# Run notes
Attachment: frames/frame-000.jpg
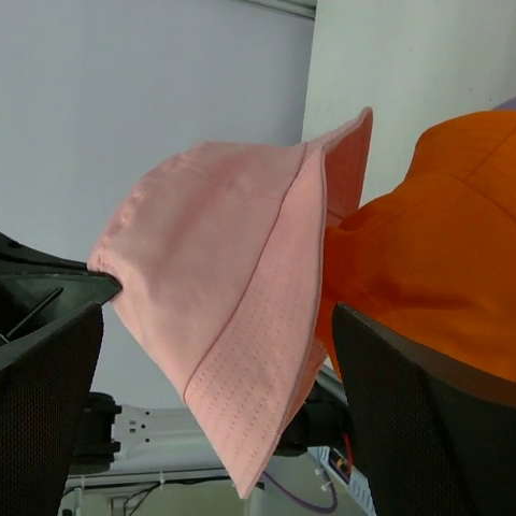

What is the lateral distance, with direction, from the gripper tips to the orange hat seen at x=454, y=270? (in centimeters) 11.1 centimetres right
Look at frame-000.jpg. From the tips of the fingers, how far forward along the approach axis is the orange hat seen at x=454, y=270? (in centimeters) 4.0 centimetres
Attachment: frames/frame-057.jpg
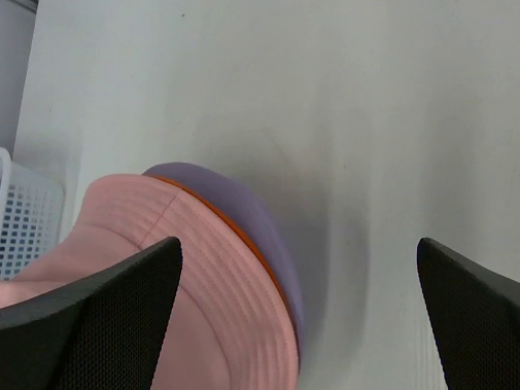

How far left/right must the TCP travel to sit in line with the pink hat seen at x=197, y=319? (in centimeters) 6.4 centimetres left
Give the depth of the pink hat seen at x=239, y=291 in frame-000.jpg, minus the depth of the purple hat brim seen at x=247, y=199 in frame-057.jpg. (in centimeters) -8.1 centimetres
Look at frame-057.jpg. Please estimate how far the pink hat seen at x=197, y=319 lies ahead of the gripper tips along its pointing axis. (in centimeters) 1.7 centimetres
